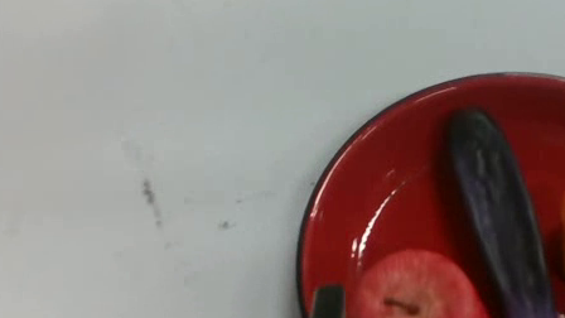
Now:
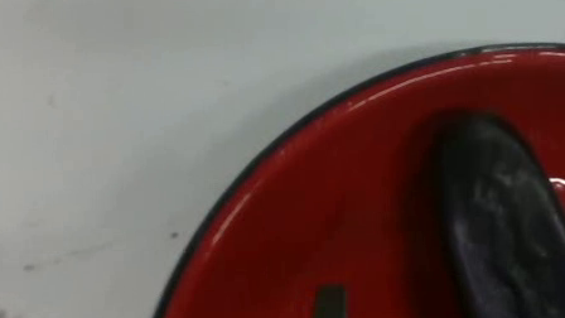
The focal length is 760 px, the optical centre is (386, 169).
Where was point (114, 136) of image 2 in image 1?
[279, 138]
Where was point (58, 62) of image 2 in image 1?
[249, 103]
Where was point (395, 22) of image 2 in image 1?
[430, 73]
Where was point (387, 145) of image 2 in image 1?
[423, 131]
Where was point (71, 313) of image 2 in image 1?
[260, 222]
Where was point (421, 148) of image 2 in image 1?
[442, 132]
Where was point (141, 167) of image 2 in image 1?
[294, 152]
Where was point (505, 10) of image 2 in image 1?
[492, 64]
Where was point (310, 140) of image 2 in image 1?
[382, 126]
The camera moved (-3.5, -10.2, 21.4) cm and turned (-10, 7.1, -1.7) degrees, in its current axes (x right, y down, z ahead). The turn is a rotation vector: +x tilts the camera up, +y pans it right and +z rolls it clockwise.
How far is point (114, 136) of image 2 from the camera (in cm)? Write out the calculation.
In image 1: (279, 138)
Lens distortion: small
Without the rotation = (279, 138) rotated by (10, -7.1, 1.7) degrees = (180, -5)
Disparity in y = -5 - 136 = -141 px
Pixels from centre = -5 - 169 = -174 px
Depth = (focal length * move down - pixels from centre * move ahead) / disparity = (760 * (-10.2) - (-174) * 21.4) / (-141) = (-7752 - (-3723.6)) / (-141) = -4028.4 / (-141) = 28.6 cm
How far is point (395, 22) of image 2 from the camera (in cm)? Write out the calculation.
In image 1: (430, 73)
Lens distortion: small
Without the rotation = (430, 73) rotated by (10, -7.1, 1.7) degrees = (340, -66)
Disparity in y = -66 - 22 = -88 px
Pixels from centre = -66 - 169 = -235 px
Depth = (focal length * move down - pixels from centre * move ahead) / disparity = (760 * (-10.2) - (-235) * 21.4) / (-88) = (-7752 - (-5029)) / (-88) = -2723 / (-88) = 30.9 cm
